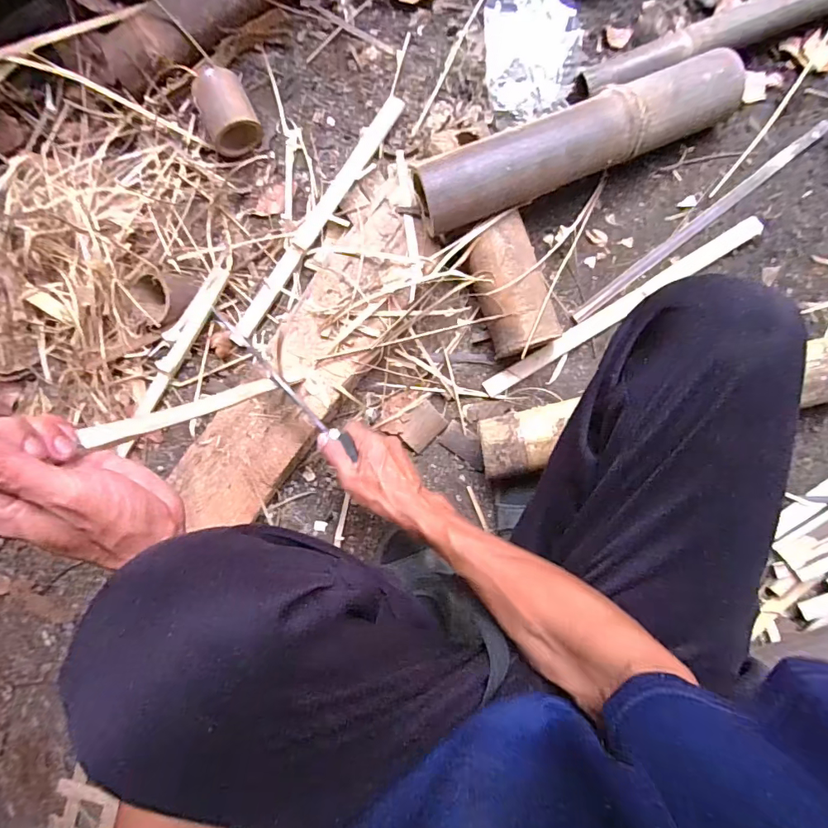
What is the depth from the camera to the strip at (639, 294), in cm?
61.2
